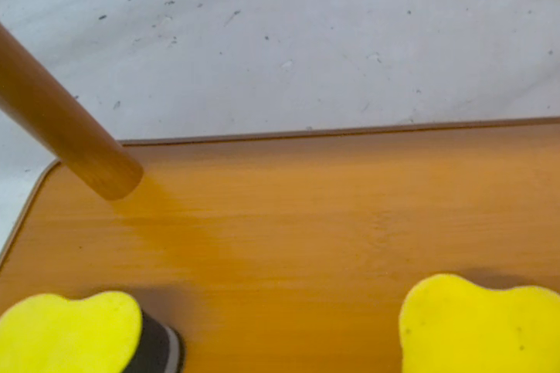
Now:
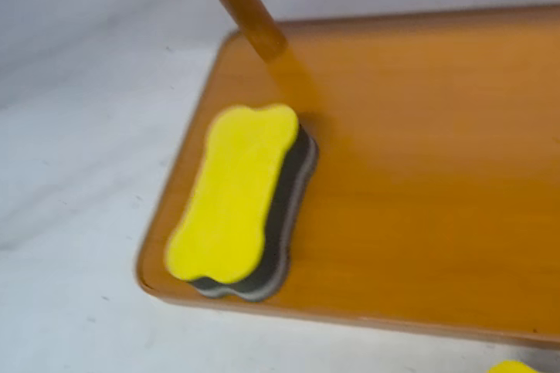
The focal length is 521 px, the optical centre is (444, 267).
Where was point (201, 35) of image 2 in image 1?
[20, 159]
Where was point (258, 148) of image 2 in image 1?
[65, 371]
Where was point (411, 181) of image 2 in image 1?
out of view
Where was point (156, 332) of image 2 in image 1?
out of view
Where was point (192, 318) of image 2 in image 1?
out of view
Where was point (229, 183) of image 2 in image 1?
out of view
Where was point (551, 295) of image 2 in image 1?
out of view
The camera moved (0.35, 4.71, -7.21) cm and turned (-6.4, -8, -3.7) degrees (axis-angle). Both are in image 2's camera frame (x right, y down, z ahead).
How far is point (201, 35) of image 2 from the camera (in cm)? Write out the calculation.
In image 1: (20, 159)
Lens distortion: small, but non-square pixels can throw off triangulation
Depth ≈ 28.4 cm
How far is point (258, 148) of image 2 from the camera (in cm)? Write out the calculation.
In image 1: (65, 371)
Lens distortion: small, but non-square pixels can throw off triangulation
Depth ≈ 20.2 cm
